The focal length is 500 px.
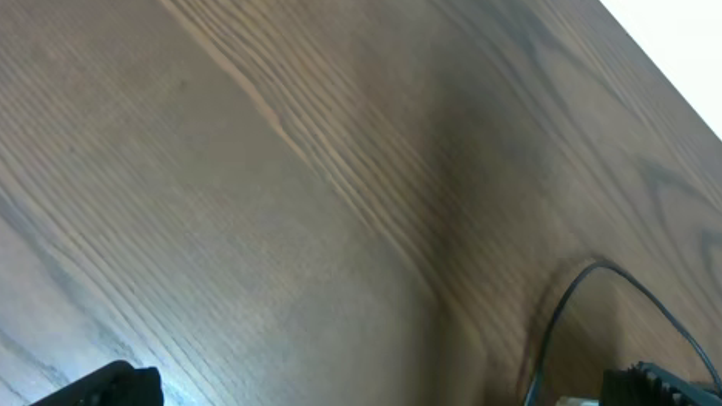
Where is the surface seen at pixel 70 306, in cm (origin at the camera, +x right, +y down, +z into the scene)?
(-20.9, 7.5, 36.6)

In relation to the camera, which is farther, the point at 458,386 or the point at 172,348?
the point at 458,386

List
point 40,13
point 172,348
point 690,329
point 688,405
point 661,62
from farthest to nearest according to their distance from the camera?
point 661,62
point 690,329
point 40,13
point 172,348
point 688,405

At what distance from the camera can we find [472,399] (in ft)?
1.339

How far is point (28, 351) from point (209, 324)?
0.121 metres

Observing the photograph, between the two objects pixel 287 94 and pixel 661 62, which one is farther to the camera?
pixel 661 62

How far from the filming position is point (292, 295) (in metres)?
0.397

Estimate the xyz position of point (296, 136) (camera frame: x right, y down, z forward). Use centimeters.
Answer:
(-5.3, -5.5, 42.4)

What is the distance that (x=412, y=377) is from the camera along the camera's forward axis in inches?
15.84

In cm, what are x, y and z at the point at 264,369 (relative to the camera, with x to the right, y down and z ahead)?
(-7.3, 12.7, 38.2)

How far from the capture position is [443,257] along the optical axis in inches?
16.84

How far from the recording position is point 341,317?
401 mm

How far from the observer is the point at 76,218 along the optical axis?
1.243 ft

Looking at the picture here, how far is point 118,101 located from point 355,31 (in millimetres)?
207

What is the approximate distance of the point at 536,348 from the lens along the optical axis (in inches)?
16.83

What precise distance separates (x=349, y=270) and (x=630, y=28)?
389mm

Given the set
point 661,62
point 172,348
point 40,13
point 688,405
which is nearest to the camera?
point 688,405

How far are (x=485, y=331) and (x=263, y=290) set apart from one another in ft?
0.620

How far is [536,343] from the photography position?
0.429m

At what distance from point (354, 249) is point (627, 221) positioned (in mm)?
270

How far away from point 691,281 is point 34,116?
23.39 inches

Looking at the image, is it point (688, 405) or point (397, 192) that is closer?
point (688, 405)

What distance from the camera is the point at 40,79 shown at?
394mm
